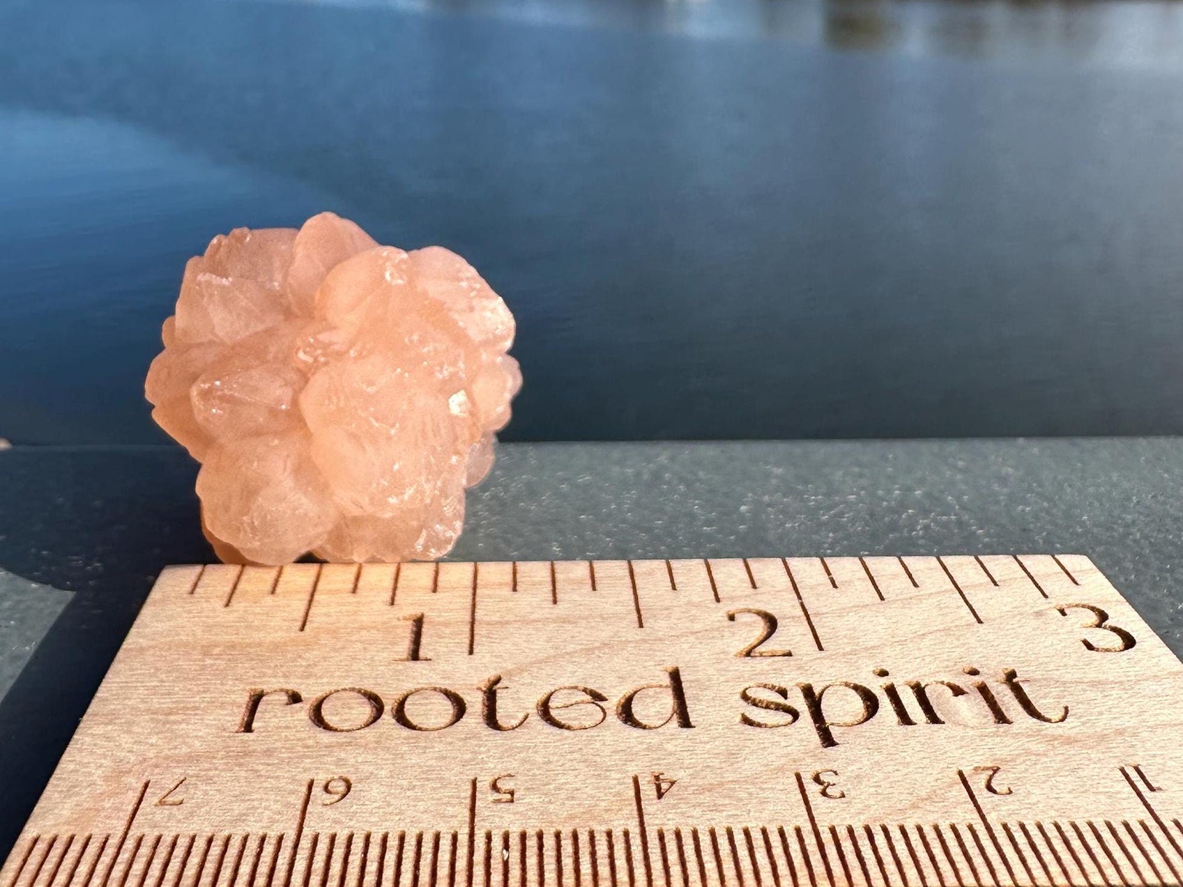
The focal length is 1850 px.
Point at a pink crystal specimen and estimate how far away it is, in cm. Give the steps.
Position in the image: (334, 392)
Edge pixels: (163, 327), (494, 449)
Apparent span = sqrt((494 - 163)^2 + (449 - 327)^2) = 353 px
Actual span ≈ 2.9 cm
Distance from the camera = focal length * actual span / apparent span = 1850 * 2.9 / 353 = 15.2 cm
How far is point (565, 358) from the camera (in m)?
0.214
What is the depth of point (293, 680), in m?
0.139
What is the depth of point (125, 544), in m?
0.168
